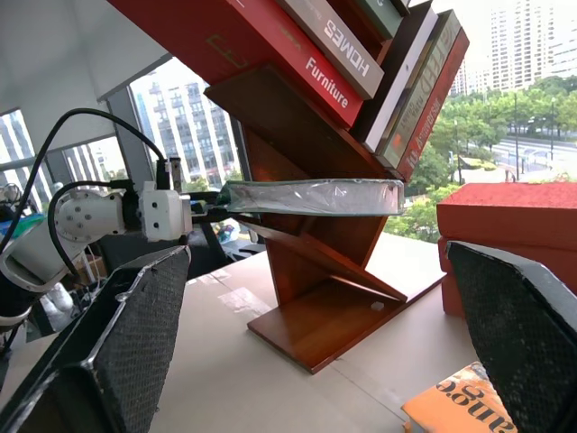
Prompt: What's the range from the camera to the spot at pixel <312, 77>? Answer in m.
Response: 0.331 metres

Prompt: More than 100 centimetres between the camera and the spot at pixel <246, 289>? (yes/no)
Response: no

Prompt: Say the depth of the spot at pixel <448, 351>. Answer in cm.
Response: 40.5 centimetres

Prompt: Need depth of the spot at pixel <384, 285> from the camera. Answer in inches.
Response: 19.5 inches

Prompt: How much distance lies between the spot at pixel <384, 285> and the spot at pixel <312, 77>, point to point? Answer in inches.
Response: 11.9 inches

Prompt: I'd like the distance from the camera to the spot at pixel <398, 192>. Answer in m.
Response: 0.369 metres

